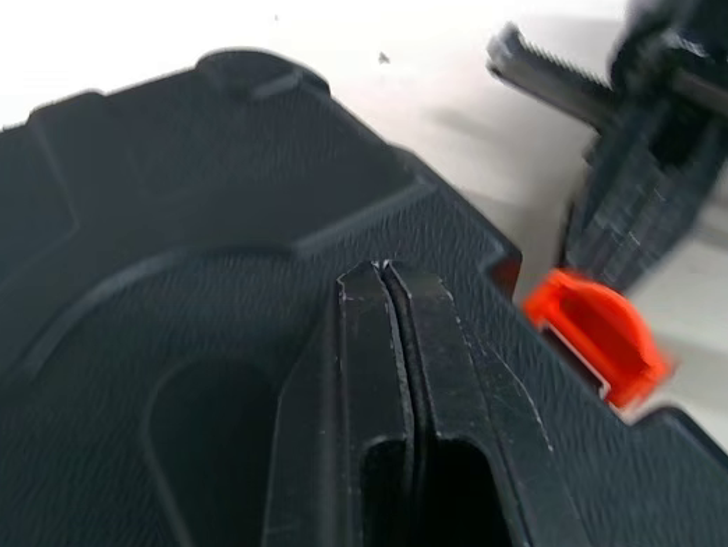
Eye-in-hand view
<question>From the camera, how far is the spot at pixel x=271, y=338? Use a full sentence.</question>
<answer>In this image, the depth of the spot at pixel x=271, y=338 is roughly 3.8 inches.</answer>
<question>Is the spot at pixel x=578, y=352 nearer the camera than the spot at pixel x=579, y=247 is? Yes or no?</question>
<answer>Yes</answer>
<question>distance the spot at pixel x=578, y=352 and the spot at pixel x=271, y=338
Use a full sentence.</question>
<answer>As the crow flies, the spot at pixel x=578, y=352 to the spot at pixel x=271, y=338 is 2.4 inches.</answer>
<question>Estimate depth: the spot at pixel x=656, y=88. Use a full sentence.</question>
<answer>From where the picture was taken, the spot at pixel x=656, y=88 is about 5.8 inches away.</answer>
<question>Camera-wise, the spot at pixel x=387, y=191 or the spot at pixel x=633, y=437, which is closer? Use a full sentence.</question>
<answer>Comparing how far the spot at pixel x=387, y=191 and the spot at pixel x=633, y=437 are from the camera, the nearer is the spot at pixel x=633, y=437.</answer>
